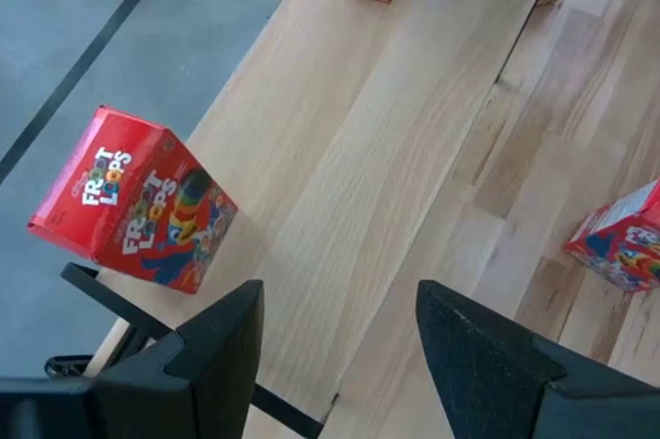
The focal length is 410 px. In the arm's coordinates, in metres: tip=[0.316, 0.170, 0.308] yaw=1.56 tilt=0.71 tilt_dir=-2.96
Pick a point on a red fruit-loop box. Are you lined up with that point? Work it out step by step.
Red fruit-loop box: at (137, 211)
Going straight down, the gripper lands at: (371, 356)
Offset right in the image ~ -0.105 m
Offset up in the image ~ 0.057 m
Image right, in the arm's axes = (cos(yaw), sin(yaw)) = (cos(1.56), sin(1.56)) = (0.011, 1.000)
Image up, in the arm's axes = (-sin(yaw), cos(yaw)) = (-1.000, 0.011)
Move = offset right * image right + offset up * image up = -0.105 * (0.011, 1.000) + 0.057 * (-1.000, 0.011) = (-0.058, -0.104) m
Target = tip + move = (0.316, 0.170) + (-0.058, -0.104) = (0.258, 0.066) m
Distance to move = sqrt((-0.058)**2 + (-0.104)**2) = 0.119 m
Lined up (within 0.02 m)? 0.119 >= 0.02, so no
